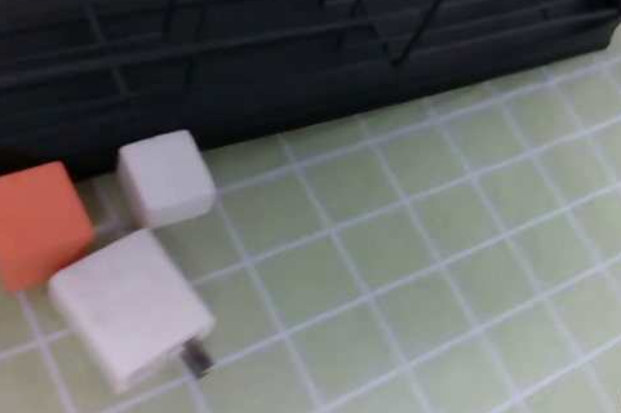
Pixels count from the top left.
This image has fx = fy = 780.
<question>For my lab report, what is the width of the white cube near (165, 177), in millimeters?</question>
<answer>39 mm</answer>
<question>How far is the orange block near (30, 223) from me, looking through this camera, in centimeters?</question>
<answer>About 31.3 cm from the camera.</answer>
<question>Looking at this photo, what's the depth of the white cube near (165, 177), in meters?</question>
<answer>The depth is 0.351 m.</answer>
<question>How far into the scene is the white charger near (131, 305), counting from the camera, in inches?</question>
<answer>The depth is 12.6 in.</answer>
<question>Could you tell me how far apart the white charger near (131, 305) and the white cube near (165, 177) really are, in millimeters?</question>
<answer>About 63 mm apart.</answer>
